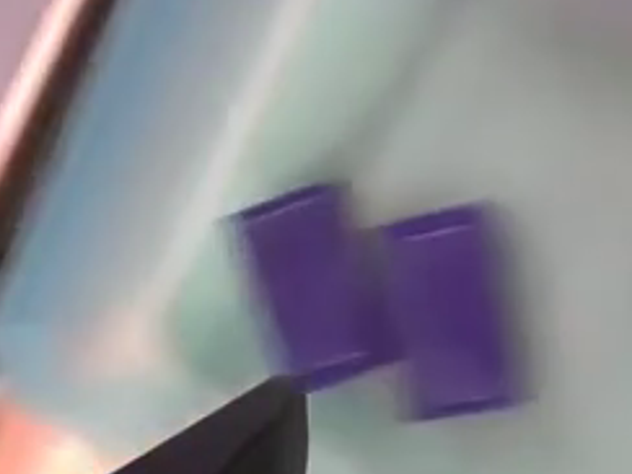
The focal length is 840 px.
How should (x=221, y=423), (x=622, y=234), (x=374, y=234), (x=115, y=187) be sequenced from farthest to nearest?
(x=115, y=187) → (x=374, y=234) → (x=622, y=234) → (x=221, y=423)

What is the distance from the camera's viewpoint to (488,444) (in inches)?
10.31

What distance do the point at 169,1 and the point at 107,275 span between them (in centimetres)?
10.1

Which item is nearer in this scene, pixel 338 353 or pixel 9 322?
pixel 338 353

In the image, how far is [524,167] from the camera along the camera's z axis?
0.857ft

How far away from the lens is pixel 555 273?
0.255 m

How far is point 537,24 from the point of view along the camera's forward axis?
10.30 inches

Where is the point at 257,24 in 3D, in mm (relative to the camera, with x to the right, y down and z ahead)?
(-19, -73, 299)

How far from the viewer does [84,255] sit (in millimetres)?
323

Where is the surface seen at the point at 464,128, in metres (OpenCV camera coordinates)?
(0.049, -0.035, 0.270)

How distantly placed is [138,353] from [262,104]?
10.0 centimetres

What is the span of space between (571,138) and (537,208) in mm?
24

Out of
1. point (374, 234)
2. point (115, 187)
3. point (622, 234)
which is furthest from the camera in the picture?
point (115, 187)

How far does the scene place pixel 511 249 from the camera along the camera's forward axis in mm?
262

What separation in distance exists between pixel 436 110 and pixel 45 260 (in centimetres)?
15.5

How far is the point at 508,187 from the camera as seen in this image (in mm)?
263

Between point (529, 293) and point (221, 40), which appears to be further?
point (221, 40)

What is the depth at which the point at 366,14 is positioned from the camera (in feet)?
0.936

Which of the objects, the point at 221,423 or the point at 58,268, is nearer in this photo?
the point at 221,423

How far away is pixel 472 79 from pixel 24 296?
18.3 cm

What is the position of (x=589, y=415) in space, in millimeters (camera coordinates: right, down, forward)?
(85, 55, 249)

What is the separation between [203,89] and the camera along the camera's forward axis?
0.306 m
